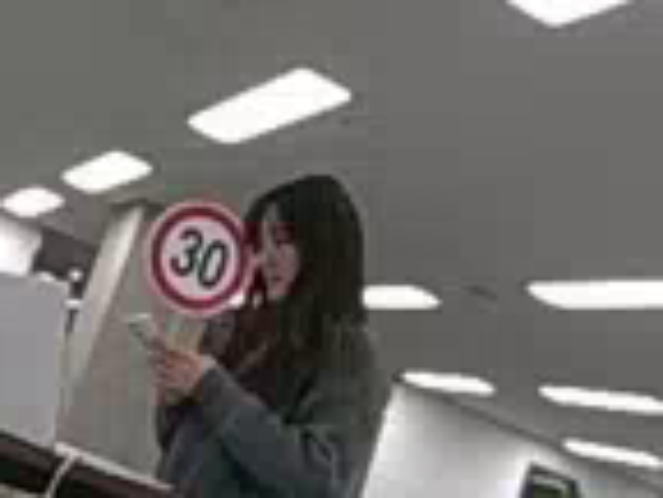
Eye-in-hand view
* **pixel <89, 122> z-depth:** 551 centimetres
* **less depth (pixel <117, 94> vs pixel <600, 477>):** pixel <117, 94>
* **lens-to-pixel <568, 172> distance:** 452 centimetres
